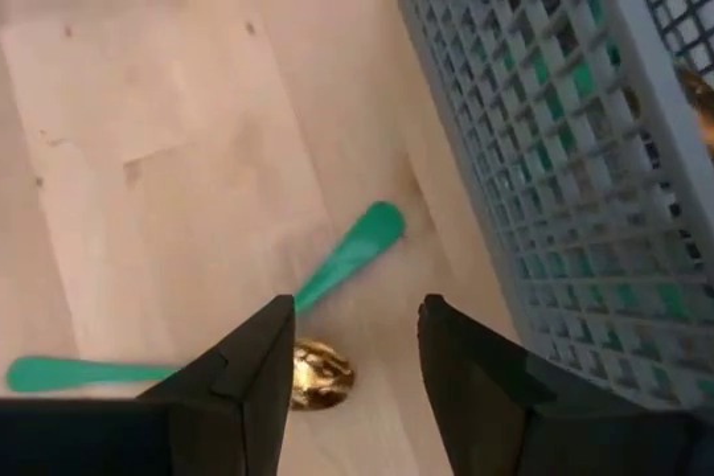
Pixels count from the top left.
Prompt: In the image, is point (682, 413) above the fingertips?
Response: No.

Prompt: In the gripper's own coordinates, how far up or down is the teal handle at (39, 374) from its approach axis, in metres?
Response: Move the gripper 0.078 metres down.

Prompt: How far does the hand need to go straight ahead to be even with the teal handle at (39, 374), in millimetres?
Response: I'd say 74 millimetres.

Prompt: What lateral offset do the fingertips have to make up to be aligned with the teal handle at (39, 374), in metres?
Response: Should be 0.145 metres to the left.

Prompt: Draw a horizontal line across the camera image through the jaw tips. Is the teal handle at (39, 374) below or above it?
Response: In the camera image, the teal handle at (39, 374) is below the jaw tips.

